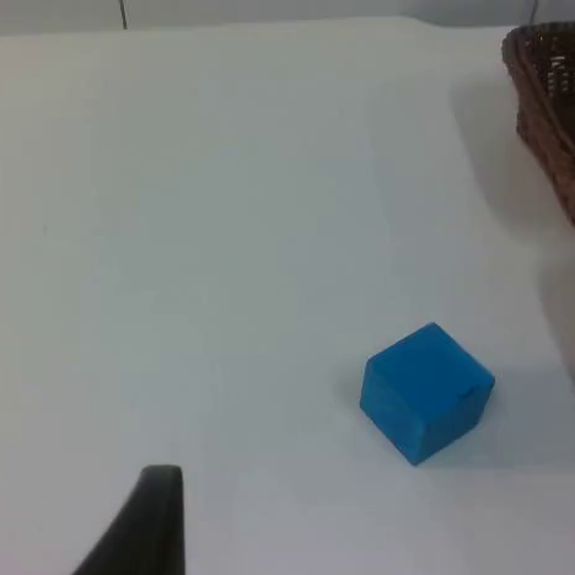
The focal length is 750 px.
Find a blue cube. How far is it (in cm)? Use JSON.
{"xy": [426, 391], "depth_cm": 40.2}
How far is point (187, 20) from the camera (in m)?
0.743
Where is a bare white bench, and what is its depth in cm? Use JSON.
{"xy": [113, 246], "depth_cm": 55.4}
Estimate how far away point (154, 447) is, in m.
0.443
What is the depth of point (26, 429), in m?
0.456
